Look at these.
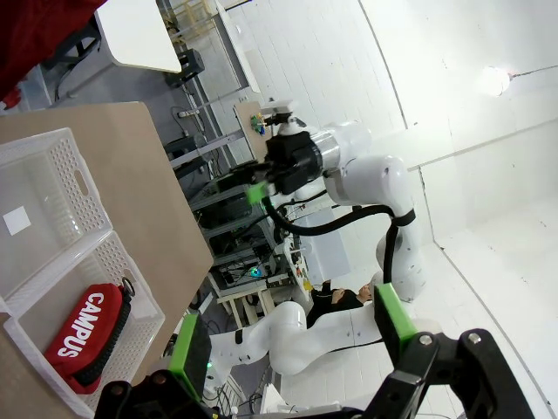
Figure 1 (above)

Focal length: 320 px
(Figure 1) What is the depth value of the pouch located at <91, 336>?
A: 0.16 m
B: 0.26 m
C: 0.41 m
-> C
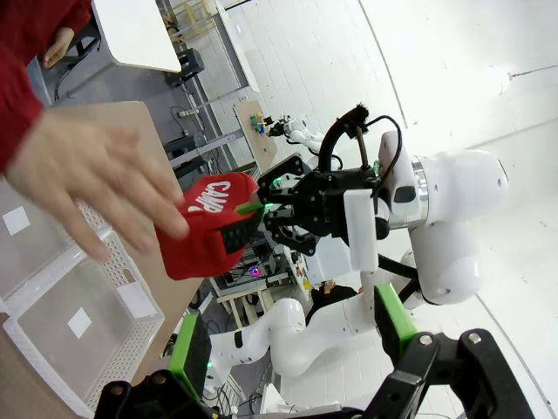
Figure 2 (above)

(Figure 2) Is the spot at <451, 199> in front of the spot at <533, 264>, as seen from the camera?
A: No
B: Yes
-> B
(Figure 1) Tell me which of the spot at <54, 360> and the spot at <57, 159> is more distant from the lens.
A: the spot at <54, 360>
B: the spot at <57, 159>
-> B
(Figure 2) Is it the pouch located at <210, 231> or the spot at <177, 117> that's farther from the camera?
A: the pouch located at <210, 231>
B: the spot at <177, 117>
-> B
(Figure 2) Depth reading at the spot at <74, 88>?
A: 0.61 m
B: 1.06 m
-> B
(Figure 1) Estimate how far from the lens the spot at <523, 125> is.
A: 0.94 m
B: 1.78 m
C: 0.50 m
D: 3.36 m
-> D
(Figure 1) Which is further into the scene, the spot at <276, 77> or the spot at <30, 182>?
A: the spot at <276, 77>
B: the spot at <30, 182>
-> A
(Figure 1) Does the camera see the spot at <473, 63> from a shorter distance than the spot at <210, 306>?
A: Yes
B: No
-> B
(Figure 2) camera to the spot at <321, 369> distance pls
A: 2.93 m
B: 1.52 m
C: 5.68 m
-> A
